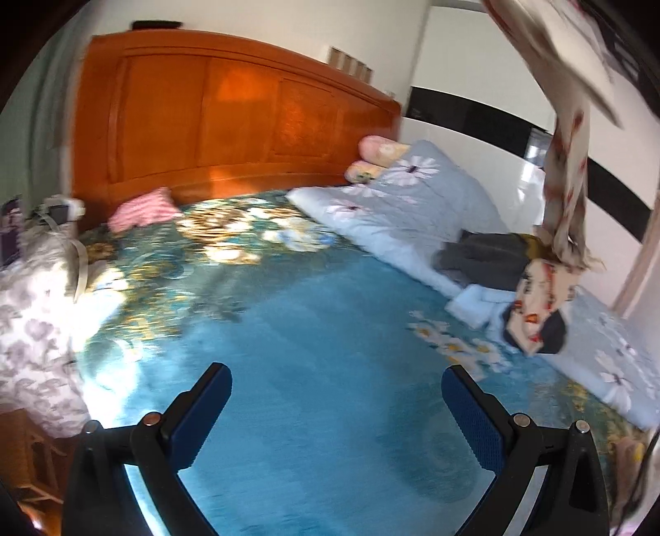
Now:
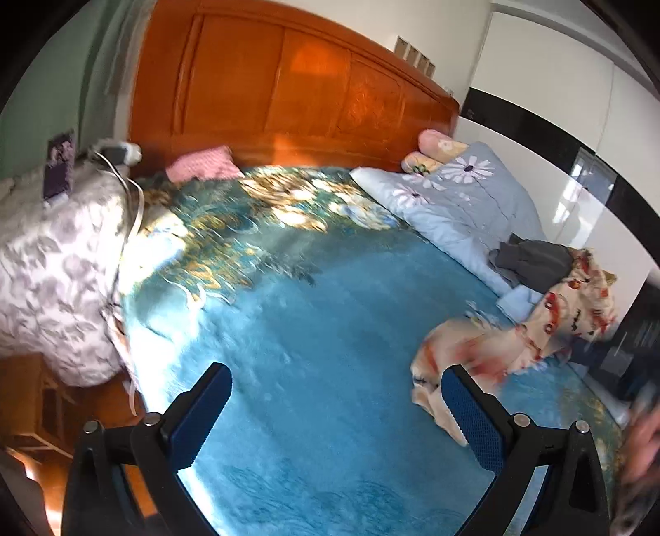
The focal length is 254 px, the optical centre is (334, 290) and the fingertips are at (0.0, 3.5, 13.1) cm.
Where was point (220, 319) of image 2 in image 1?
[152, 370]
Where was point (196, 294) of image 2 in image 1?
[133, 347]
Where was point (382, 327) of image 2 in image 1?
[307, 357]
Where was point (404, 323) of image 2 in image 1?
[332, 348]
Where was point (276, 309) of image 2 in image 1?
[201, 354]
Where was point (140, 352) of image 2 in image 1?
[93, 405]
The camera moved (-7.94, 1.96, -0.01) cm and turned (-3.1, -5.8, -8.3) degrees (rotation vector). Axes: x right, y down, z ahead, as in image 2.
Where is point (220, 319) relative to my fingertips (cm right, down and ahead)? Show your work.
Same point in image 1: (152, 370)
Lens distortion: too large to triangulate
Depth: about 27.1 cm
Right of the camera: about -13.1 cm
Down from the camera: about 3.4 cm
Offset = (right, down, depth) - fingertips = (-13.1, 3.4, 27.1) - (0.0, 3.5, 13.1) = (-13.1, -0.1, 14.0) cm
Is that point where the fingertips would close? no
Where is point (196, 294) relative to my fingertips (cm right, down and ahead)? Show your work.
Same point in image 1: (133, 347)
Lens distortion: too large to triangulate
Depth: about 28.6 cm
Right of the camera: about -17.3 cm
Down from the camera: about 0.5 cm
Offset = (right, down, depth) - fingertips = (-17.3, 0.5, 28.6) - (0.0, 3.5, 13.1) = (-17.3, -3.0, 15.5) cm
Is that point where the fingertips would close? no
